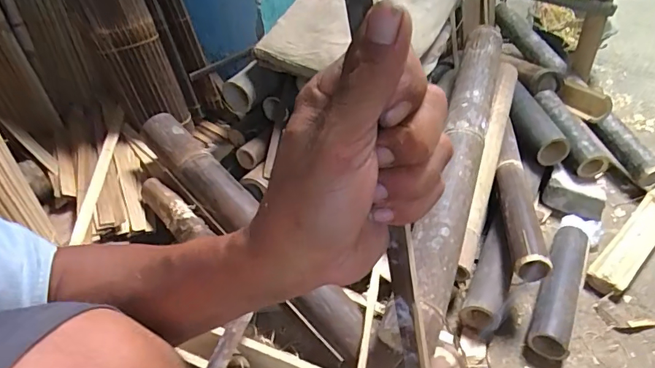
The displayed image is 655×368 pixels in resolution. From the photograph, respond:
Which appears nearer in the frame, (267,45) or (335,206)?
(335,206)

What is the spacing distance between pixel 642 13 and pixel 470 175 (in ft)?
5.060

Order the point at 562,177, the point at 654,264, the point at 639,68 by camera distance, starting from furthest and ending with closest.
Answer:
the point at 639,68 → the point at 562,177 → the point at 654,264

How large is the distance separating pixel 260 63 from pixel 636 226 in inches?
32.68

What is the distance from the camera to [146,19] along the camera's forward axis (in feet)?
2.795

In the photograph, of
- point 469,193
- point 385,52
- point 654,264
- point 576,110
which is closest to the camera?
point 385,52

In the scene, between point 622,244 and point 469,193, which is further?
point 622,244

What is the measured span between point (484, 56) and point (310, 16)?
0.370 m

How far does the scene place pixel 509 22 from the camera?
1.383 metres

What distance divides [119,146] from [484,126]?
2.377 feet

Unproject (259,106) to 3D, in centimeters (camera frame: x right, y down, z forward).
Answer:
(-14.7, -16.7, 99.4)

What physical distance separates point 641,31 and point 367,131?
1.874 m

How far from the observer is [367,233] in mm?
227

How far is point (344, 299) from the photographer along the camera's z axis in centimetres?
70.9

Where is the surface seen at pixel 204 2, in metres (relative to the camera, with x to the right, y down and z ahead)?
(-0.278, -0.413, 1.058)

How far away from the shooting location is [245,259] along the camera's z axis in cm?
21.9

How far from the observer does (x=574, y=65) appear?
3.848 ft

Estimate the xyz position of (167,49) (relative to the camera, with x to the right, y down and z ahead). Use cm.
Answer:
(-32.7, -27.7, 95.7)

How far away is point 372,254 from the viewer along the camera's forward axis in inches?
9.31

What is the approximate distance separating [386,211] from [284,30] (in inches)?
29.74

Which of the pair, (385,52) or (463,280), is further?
(463,280)

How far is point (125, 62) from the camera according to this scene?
3.010 feet

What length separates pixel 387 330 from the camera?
0.616 m
